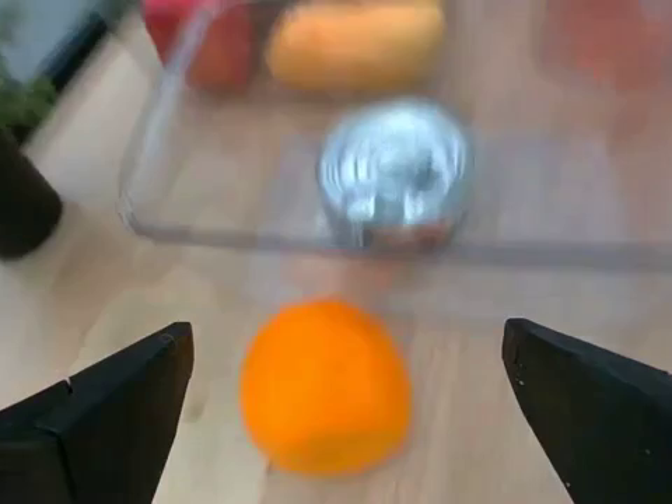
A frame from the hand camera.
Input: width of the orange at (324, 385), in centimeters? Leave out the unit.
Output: 7.2
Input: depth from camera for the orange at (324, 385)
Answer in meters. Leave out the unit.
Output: 0.176
